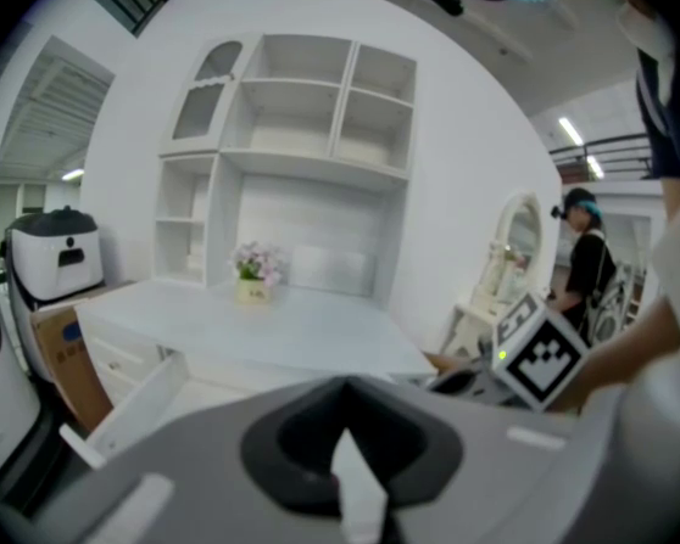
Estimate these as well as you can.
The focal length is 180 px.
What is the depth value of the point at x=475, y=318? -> About 0.844 meters
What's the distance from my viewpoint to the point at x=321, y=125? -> About 0.748 meters
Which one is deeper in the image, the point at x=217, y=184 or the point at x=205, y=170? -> The point at x=205, y=170
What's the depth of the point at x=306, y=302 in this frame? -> About 0.649 meters
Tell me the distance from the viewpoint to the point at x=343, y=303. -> About 0.706 meters
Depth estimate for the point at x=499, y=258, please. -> About 0.929 meters
